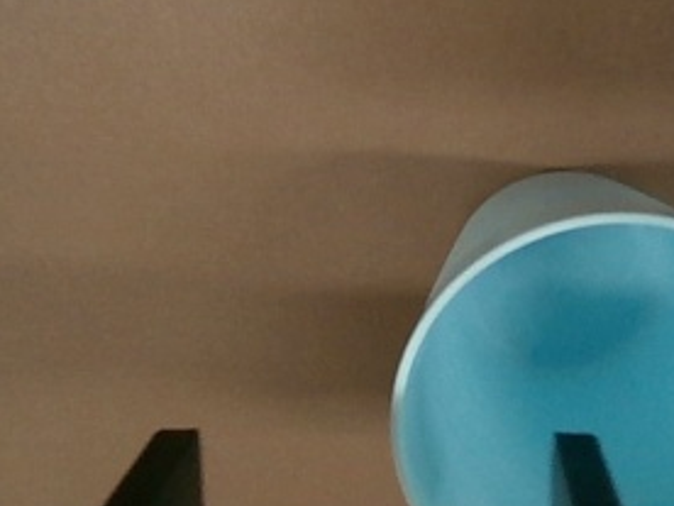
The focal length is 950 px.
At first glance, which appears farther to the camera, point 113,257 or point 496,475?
point 113,257

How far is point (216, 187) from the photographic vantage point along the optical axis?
0.241 meters

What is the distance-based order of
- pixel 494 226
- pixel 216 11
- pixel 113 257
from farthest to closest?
pixel 113 257 → pixel 216 11 → pixel 494 226

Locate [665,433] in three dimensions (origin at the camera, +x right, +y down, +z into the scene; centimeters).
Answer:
(7.4, 4.0, 21.0)

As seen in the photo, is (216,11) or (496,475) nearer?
(496,475)

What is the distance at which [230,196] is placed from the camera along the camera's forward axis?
0.241 meters

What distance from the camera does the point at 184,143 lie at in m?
0.239

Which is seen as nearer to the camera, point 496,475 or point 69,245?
point 496,475

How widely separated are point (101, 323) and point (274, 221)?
0.175ft

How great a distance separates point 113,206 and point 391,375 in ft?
0.272

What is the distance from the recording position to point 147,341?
0.254 m

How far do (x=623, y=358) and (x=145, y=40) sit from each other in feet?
0.469

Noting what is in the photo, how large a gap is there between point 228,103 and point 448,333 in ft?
0.256

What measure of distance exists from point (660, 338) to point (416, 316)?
0.201 ft

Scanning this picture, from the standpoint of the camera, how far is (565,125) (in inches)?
8.95

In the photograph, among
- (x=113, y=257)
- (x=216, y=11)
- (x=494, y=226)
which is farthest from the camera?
(x=113, y=257)

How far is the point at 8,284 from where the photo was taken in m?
0.254

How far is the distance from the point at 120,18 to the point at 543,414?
141 millimetres

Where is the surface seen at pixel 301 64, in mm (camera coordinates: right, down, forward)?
(-8, -46, 230)

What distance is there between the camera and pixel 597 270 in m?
0.237

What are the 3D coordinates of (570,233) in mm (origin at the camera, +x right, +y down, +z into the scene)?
(59, -5, 235)

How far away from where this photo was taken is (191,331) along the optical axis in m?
0.252

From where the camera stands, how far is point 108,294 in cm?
25.2
